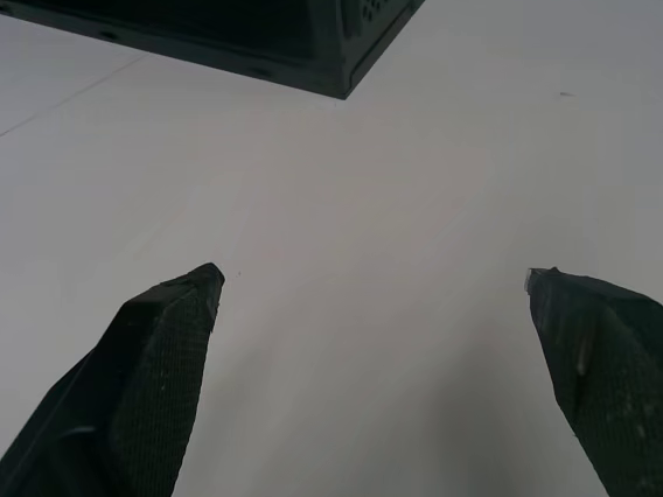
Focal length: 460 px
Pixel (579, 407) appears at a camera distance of 8cm.
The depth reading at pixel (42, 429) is 6cm.
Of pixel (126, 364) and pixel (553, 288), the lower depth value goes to pixel (126, 364).
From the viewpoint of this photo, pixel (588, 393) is 8cm away.
